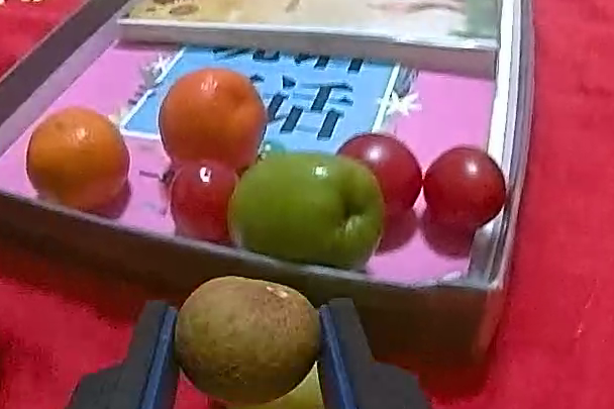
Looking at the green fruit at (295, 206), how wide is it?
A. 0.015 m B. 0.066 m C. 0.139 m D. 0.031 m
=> D. 0.031 m
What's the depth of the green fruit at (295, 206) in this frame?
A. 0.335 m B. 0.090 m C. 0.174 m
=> C. 0.174 m
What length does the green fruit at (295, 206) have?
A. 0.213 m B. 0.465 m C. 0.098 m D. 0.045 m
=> D. 0.045 m
